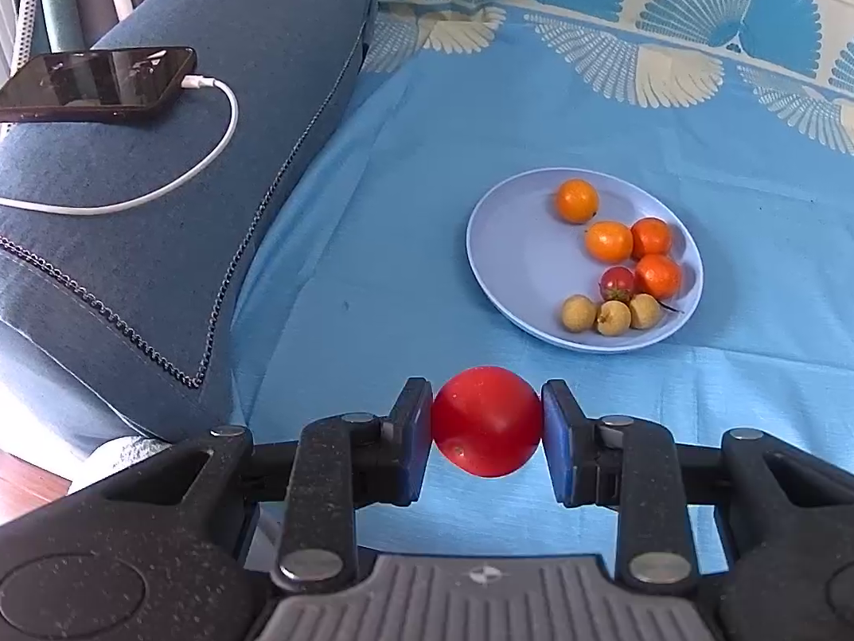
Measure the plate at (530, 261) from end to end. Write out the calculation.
Physical size ≈ 19.8 cm
Endpoints: (467, 231), (701, 290)
Apparent size = √((701 - 467)² + (290 - 231)²) = 241 px
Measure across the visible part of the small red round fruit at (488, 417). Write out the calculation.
Physical size ≈ 2.7 cm
Endpoints: (459, 467), (514, 374)
Apparent size = √((514 - 459)² + (467 - 374)²) = 108 px
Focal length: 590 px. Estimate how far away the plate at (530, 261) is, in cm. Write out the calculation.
Depth = focal length · physical size / apparent size = 590 · 19.8 / 241 = 48.5 cm
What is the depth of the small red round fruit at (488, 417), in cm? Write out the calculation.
Depth = focal length · physical size / apparent size = 590 · 2.7 / 108 = 14.8 cm
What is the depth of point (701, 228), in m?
0.535
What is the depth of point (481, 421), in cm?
13.5
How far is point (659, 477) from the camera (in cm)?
8.4
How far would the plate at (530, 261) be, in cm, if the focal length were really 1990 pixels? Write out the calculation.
Depth = focal length · physical size / apparent size = 1990 · 19.8 / 241 = 163.5 cm
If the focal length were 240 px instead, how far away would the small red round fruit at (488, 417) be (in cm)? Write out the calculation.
Depth = focal length · physical size / apparent size = 240 · 2.7 / 108 = 6.0 cm
